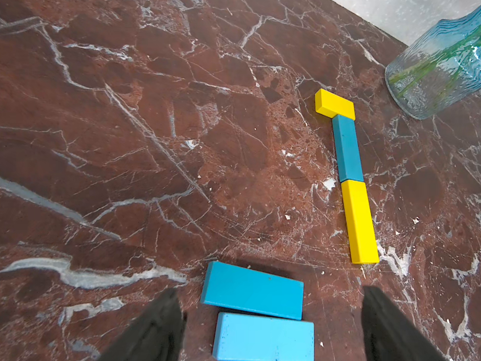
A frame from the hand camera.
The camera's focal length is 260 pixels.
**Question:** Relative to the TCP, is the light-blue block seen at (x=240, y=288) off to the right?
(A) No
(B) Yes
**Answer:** (A) No

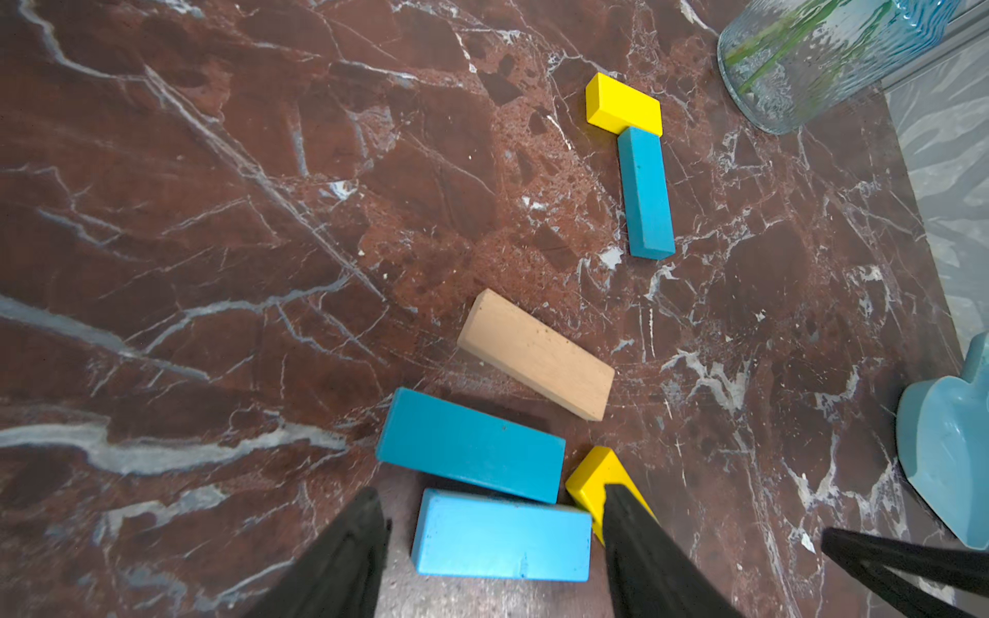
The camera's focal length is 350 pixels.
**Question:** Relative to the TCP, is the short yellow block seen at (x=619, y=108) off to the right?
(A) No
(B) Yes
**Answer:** (B) Yes

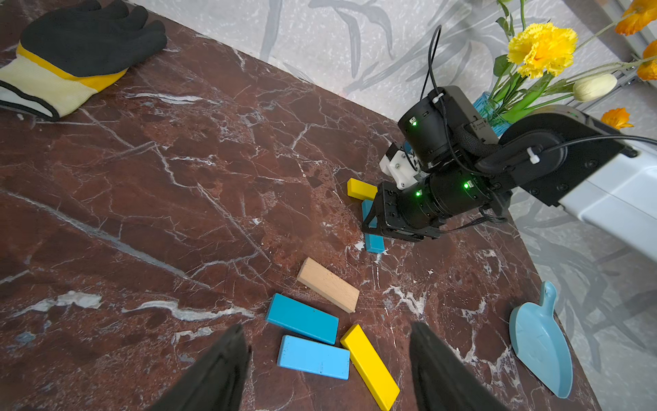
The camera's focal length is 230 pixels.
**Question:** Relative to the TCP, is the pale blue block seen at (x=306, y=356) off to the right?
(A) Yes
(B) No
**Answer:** (B) No

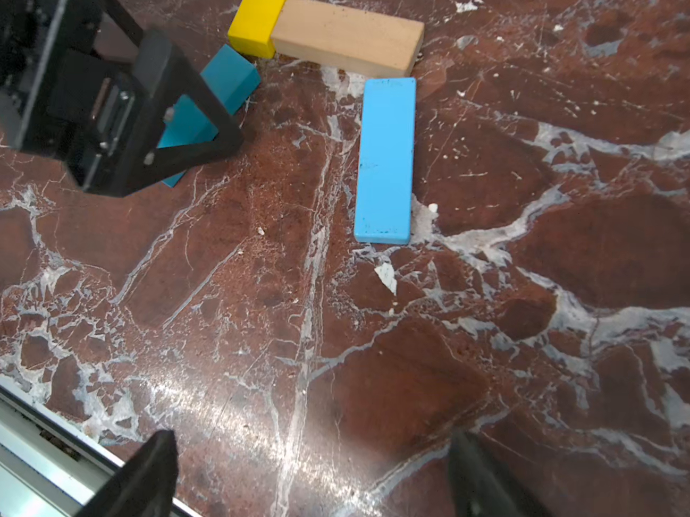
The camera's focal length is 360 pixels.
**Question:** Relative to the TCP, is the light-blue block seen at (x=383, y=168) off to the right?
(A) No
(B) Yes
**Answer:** (B) Yes

